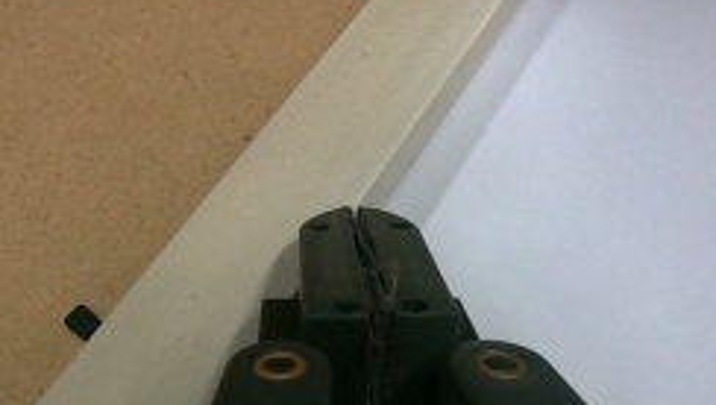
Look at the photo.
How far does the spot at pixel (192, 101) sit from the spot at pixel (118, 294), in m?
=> About 0.04 m, straight-line.
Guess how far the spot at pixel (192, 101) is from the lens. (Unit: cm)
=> Close to 12 cm.
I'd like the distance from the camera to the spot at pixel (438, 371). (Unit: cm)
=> 7 cm from the camera.
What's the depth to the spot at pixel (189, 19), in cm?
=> Around 13 cm.
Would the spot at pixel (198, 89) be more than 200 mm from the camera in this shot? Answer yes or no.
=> no
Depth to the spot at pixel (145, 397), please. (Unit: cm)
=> Estimated at 8 cm.
